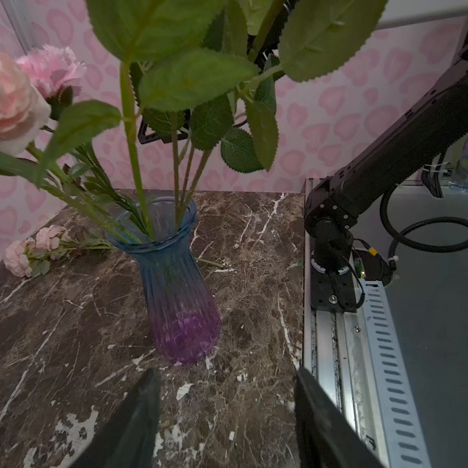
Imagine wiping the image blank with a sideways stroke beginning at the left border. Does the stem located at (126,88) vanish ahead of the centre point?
yes
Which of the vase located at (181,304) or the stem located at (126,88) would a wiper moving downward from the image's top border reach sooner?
the stem
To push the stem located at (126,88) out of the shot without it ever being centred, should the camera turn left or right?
right
